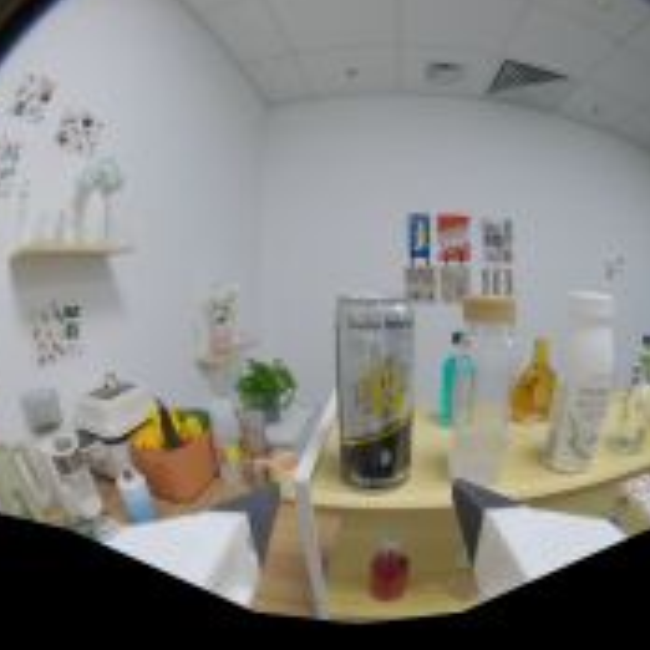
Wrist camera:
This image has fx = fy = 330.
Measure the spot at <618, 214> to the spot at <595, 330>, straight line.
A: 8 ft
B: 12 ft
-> A
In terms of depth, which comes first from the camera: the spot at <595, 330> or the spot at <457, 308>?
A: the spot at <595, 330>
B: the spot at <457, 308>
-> A
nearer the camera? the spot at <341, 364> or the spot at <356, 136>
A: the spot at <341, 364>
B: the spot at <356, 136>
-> A
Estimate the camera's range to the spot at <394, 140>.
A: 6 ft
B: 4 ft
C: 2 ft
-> A
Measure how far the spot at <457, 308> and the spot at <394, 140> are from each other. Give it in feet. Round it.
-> 4 ft.
